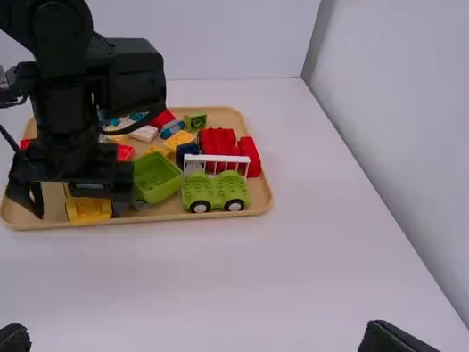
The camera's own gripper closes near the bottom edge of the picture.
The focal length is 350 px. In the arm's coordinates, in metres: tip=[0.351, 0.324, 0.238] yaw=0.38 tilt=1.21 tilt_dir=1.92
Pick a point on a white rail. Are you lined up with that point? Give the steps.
White rail: pixel (217, 159)
Where the gripper would land if it went straight down: below the picture
Offset right in the picture ≈ 0.045 m
Offset up in the picture ≈ 0.369 m
Picture right, in the arm's axes = (cos(yaw), sin(yaw)) = (cos(0.38), sin(0.38)) = (0.929, 0.371)
Picture up, in the arm's axes = (-sin(yaw), cos(yaw)) = (-0.371, 0.929)
Move = offset right × picture right + offset up × picture up = 0.045 × (0.929, 0.371) + 0.369 × (-0.371, 0.929) = (-0.095, 0.359) m
Goal = tip + move = (0.351, 0.324) + (-0.095, 0.359) = (0.256, 0.683) m
Distance to move = √((-0.095)² + 0.359²) = 0.371 m
Lined up (within 0.02 m)? 0.371 ≥ 0.02, so no
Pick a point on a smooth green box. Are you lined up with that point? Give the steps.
Smooth green box: pixel (157, 177)
Where the gripper would land if it went straight down: below the picture
Offset right in the picture ≈ -0.040 m
Offset up in the picture ≈ 0.342 m
Picture right, in the arm's axes = (cos(yaw), sin(yaw)) = (cos(0.38), sin(0.38)) = (0.929, 0.371)
Picture up, in the arm's axes = (-sin(yaw), cos(yaw)) = (-0.371, 0.929)
Move = offset right × picture right + offset up × picture up = -0.040 × (0.929, 0.371) + 0.342 × (-0.371, 0.929) = (-0.164, 0.303) m
Goal = tip + move = (0.351, 0.324) + (-0.164, 0.303) = (0.187, 0.627) m
Distance to move = √((-0.164)² + 0.303²) = 0.345 m
Lined up (within 0.02 m)? 0.345 ≥ 0.02, so no
